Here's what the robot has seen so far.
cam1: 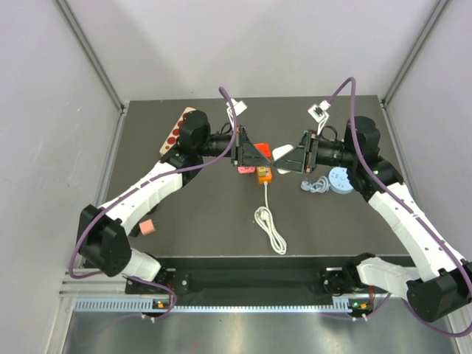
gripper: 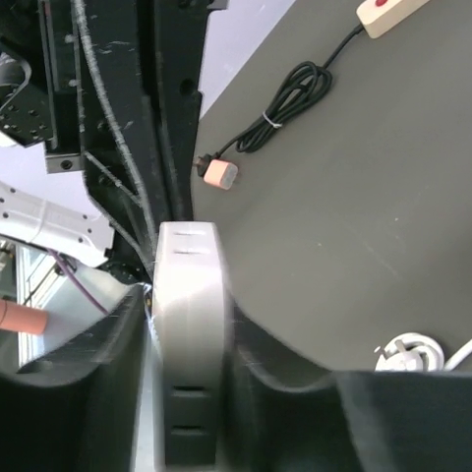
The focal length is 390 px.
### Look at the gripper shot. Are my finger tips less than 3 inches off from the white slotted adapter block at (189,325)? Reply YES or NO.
YES.

